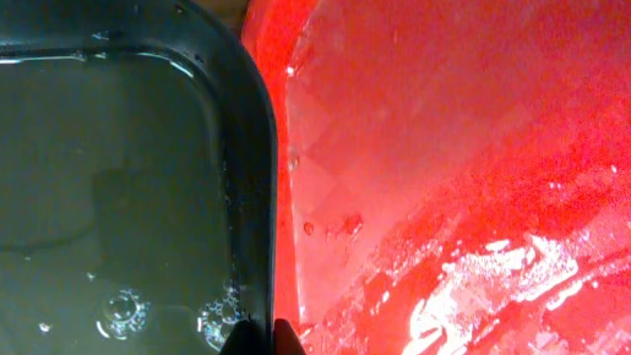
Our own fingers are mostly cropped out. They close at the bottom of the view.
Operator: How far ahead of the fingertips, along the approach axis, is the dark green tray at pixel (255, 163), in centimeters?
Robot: 2.4 cm along the approach axis.
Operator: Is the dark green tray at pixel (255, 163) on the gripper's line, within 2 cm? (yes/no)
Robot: No.
